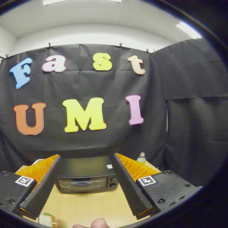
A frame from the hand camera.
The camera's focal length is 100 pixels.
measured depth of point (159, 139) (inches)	43.1
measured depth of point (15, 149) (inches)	21.8
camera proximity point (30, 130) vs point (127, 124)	point (30, 130)
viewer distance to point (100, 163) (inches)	21.1
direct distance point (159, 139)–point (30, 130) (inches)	51.6
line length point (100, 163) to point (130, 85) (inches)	35.9
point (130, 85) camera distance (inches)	42.7
